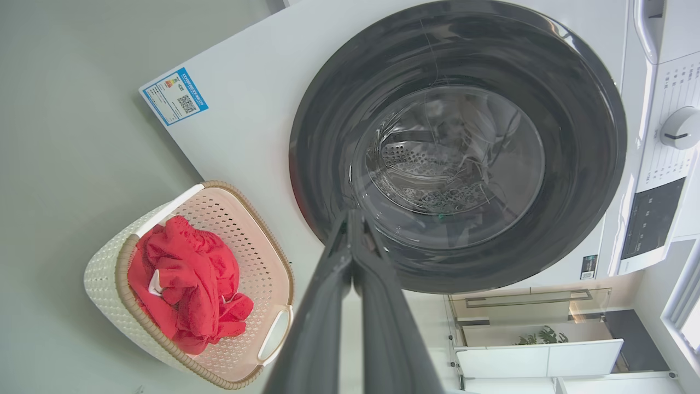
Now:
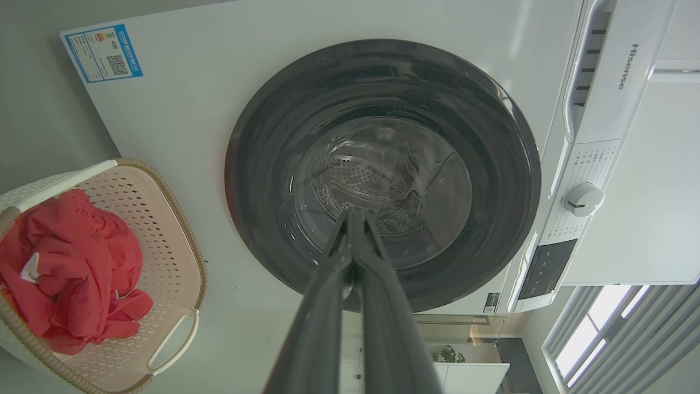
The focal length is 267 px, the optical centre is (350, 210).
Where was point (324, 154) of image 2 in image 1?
[375, 143]
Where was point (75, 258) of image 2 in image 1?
[187, 270]
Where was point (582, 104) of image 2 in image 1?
[659, 15]
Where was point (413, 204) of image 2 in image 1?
[479, 178]
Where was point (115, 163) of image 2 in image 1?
[201, 186]
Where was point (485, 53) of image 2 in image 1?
out of view
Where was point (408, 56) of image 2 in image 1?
[444, 19]
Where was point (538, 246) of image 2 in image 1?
[636, 193]
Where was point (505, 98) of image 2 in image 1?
[566, 35]
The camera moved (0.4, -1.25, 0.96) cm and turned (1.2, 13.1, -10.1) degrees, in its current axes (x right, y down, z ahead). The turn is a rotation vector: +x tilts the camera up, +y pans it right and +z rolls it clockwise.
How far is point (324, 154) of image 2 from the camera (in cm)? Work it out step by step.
Match in image 1: (375, 143)
Lens distortion: small
Without the rotation = (375, 143) rotated by (-1.2, -13.1, 10.1) degrees = (325, 149)
Parallax in y = 149 - 154 = -5 px, too small to triangulate
Depth by eye ≈ 43.4 cm
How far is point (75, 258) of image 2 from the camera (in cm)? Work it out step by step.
Match in image 1: (187, 270)
Lens distortion: too large to triangulate
Depth by eye ≈ 29.9 cm
